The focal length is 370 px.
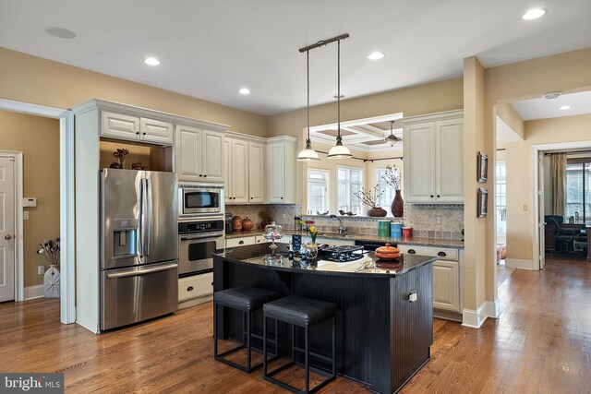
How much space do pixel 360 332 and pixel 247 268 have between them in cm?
127

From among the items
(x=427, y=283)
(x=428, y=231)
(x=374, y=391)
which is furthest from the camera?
(x=428, y=231)

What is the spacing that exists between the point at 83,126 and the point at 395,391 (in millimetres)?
3942

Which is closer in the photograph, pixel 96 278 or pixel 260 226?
pixel 96 278

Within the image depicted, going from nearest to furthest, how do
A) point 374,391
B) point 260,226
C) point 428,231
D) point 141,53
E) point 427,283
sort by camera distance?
point 374,391, point 427,283, point 141,53, point 428,231, point 260,226

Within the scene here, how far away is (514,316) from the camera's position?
4285mm

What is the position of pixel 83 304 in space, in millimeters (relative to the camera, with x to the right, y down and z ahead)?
(-2315, 1170, 4004)

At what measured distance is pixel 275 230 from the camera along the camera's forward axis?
3324 millimetres

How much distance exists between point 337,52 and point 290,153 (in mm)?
2469

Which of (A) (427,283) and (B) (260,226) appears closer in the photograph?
(A) (427,283)

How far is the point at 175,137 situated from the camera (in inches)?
177

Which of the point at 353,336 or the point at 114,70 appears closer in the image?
the point at 353,336

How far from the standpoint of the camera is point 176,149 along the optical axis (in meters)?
4.52

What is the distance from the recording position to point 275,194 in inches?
240

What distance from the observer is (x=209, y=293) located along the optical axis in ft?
16.2

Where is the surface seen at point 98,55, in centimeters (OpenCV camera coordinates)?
(-203, -145, 377)

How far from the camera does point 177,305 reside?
4434 millimetres

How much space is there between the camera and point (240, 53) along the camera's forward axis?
12.3 feet

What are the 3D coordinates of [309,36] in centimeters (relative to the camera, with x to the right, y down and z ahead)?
(13, -148, 338)

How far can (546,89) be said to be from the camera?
3.85m

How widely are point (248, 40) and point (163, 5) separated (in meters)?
0.85

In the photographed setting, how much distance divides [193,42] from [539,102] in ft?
17.0

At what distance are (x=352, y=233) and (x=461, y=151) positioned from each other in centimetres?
193
